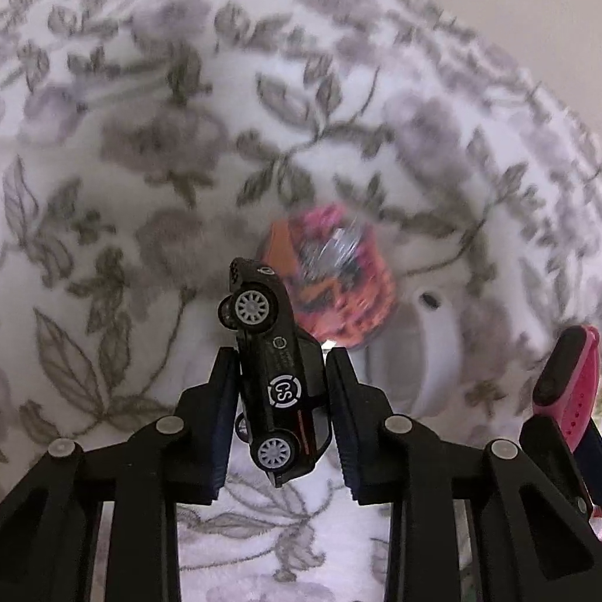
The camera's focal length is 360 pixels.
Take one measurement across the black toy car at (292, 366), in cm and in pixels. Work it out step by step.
Actual size ≈ 2.6 cm
Edge pixels: (241, 374), (323, 362)
Size in pixels = √((323 - 241)² + (374 - 362)²) = 83 px
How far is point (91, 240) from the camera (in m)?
0.168
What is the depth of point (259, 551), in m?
0.142
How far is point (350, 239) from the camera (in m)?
0.161
